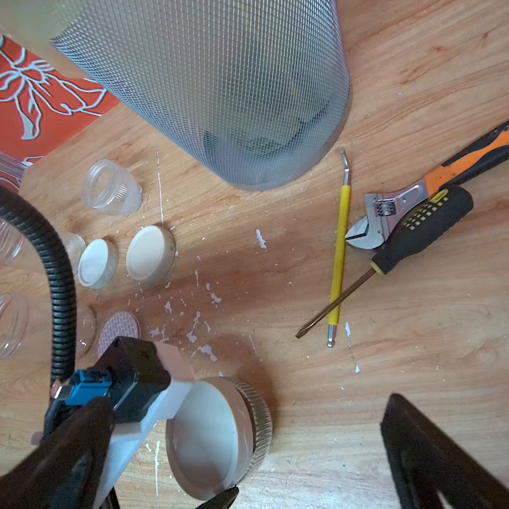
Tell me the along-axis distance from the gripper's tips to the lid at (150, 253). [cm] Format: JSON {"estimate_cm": 31.3}
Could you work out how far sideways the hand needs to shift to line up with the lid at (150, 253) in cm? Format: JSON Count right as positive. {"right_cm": -14.8}
